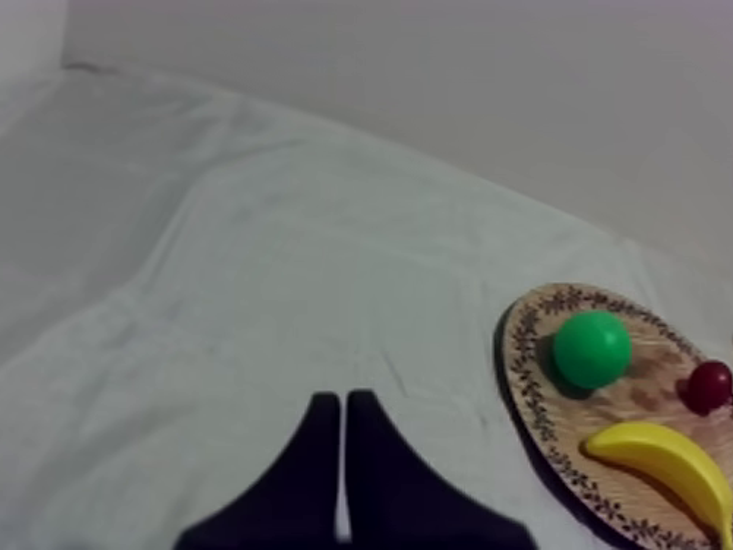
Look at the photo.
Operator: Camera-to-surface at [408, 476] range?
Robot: 3.2 in
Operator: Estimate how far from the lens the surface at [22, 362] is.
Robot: 12.0 in
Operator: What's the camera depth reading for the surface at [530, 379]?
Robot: 16.3 in
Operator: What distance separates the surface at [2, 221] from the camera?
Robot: 15.3 in
